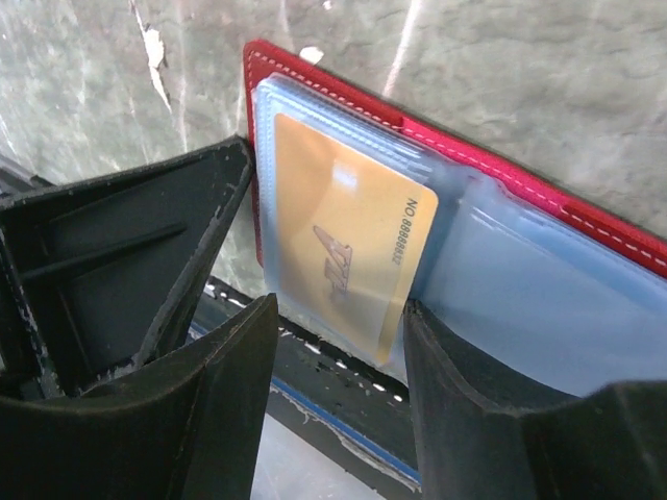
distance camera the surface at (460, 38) 3.8 inches
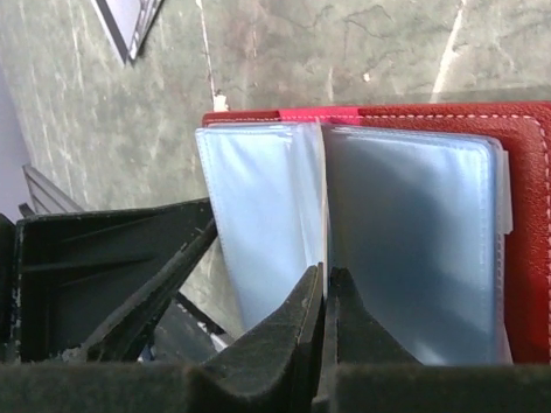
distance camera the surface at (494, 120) 4.0 inches
